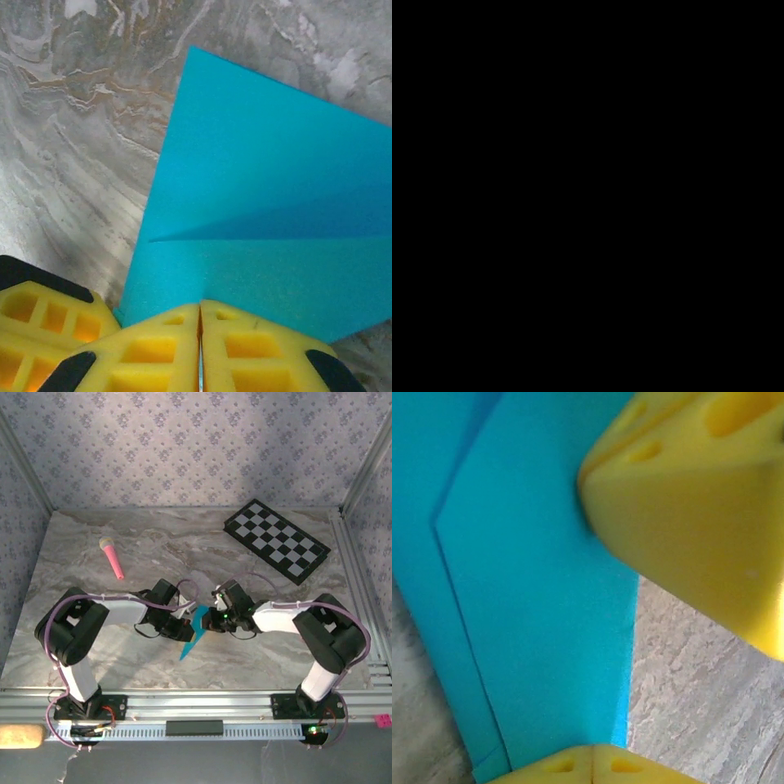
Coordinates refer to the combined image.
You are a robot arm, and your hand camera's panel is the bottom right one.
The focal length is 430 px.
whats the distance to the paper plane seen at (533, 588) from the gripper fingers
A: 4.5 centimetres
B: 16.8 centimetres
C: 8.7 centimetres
A
